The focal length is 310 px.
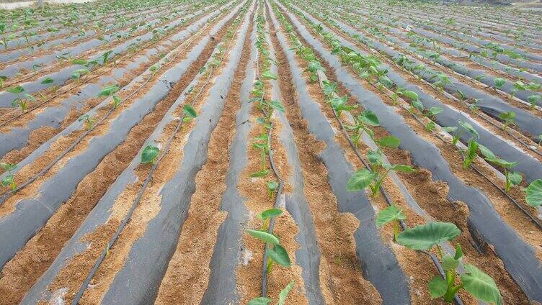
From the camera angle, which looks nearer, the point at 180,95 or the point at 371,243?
the point at 371,243

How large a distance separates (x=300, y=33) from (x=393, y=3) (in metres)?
20.5

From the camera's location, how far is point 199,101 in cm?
699

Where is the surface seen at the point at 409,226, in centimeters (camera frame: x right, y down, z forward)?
(161, 87, 358)

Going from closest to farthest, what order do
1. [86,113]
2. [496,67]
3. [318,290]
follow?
[318,290]
[86,113]
[496,67]

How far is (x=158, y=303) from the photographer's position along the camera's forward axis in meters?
2.97

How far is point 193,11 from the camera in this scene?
23.2 meters

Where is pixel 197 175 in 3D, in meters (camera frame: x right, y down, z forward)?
(-1.13, 0.35, 4.74)

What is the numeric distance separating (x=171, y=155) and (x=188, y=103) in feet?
7.59

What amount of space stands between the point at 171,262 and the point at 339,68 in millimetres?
8049

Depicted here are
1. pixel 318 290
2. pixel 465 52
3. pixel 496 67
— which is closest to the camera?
pixel 318 290

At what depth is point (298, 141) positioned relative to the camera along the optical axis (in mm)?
6027

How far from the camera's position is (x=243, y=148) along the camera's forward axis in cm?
516

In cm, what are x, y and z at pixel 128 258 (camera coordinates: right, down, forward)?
(-149, 112, 323)

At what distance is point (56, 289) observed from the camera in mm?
2945

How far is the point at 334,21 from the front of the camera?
18203mm

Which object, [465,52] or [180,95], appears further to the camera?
[465,52]

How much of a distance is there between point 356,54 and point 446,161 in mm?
5194

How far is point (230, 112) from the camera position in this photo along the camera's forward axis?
7.16m

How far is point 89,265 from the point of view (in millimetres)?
3174

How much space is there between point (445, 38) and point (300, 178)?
14.0 m

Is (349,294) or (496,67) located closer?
(349,294)

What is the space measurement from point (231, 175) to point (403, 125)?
143 inches
